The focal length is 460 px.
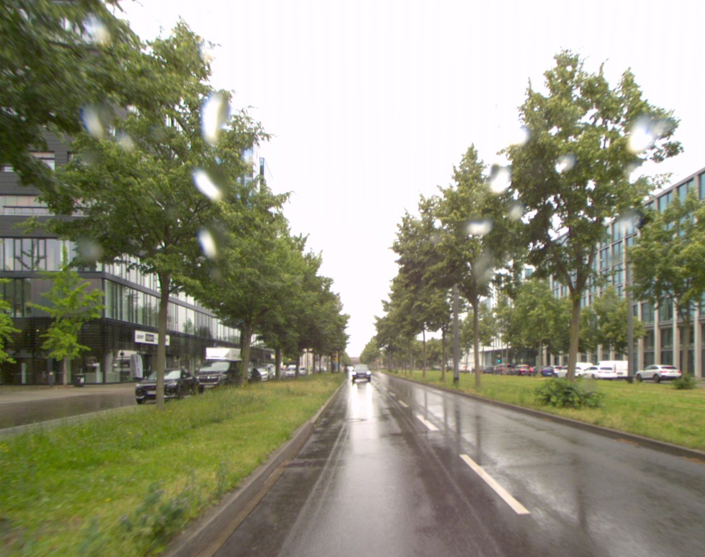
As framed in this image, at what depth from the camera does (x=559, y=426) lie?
36.2ft

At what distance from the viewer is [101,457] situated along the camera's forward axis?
705 cm

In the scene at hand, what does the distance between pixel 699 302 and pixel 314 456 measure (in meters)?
22.0

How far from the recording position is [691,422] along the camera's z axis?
474 inches

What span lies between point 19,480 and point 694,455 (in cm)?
997

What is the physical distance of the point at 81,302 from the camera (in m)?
33.4

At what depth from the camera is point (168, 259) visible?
13.5 m

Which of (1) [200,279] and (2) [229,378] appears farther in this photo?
(2) [229,378]

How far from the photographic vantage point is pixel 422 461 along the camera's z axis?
27.2 ft

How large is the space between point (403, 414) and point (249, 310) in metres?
10.3

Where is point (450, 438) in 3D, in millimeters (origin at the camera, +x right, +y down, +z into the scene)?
(2402, 3896, 10656)

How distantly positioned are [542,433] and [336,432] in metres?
5.23

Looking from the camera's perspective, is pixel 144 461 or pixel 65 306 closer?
pixel 144 461

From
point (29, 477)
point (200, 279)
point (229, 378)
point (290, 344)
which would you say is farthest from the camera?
point (290, 344)

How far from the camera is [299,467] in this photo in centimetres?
735

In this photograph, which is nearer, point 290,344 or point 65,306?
point 290,344

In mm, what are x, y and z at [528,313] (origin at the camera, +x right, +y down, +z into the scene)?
(17326, 3468, 44191)

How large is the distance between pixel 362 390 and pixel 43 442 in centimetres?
3729

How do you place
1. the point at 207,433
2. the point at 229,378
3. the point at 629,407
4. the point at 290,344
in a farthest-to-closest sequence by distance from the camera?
the point at 290,344 > the point at 229,378 > the point at 629,407 > the point at 207,433

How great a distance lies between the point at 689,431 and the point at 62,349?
35.2 m

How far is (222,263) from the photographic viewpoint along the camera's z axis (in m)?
12.8

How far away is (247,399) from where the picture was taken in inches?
682

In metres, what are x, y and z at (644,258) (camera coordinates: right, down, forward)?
(14.92, -0.99, 23.13)
